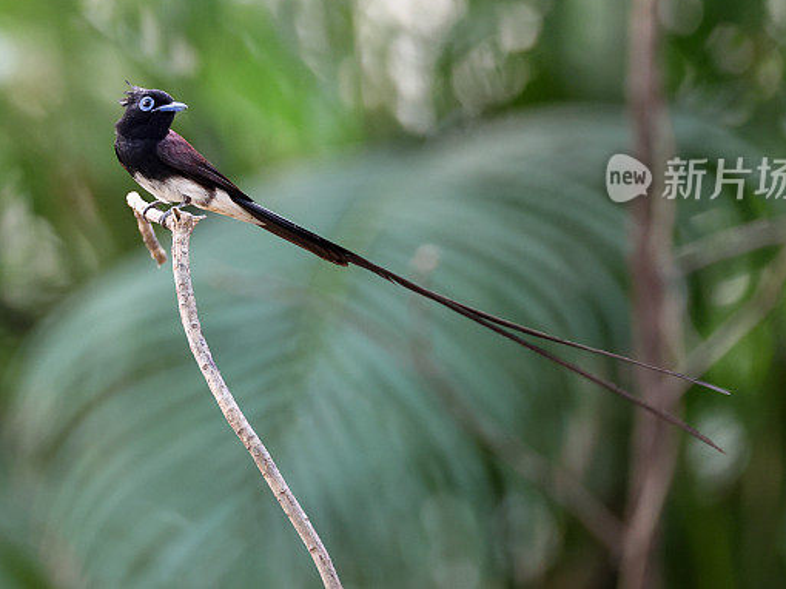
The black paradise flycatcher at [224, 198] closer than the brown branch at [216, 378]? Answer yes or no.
no
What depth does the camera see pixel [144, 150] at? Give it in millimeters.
It's about 1078 millimeters away.
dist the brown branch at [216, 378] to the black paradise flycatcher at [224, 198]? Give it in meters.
~0.174 meters
